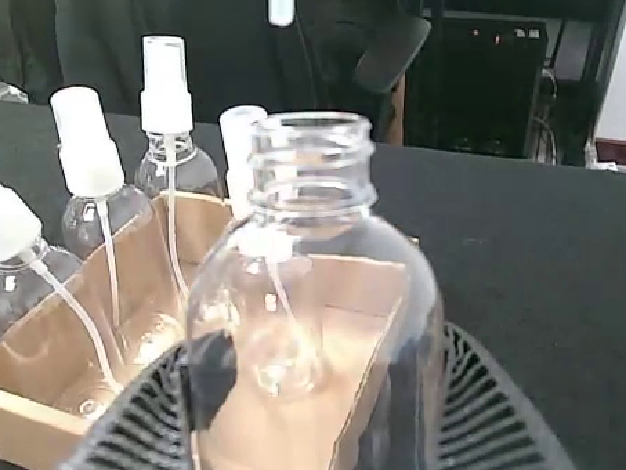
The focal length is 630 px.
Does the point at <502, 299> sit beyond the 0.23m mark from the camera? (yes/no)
yes
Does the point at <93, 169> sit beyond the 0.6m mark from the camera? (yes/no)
no
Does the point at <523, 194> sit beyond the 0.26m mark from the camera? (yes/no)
yes
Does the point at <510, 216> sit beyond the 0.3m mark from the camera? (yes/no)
yes
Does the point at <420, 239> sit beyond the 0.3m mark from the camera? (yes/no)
yes
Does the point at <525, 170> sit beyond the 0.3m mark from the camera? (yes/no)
yes
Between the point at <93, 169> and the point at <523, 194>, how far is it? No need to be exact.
approx. 0.25m
